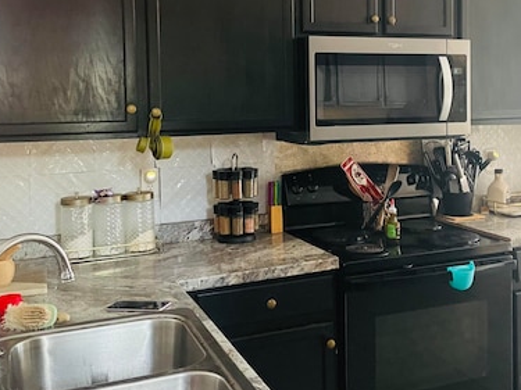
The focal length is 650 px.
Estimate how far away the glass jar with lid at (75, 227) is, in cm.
248.4
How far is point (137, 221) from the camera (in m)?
2.574
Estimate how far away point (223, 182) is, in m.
2.721
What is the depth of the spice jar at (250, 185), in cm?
270.9
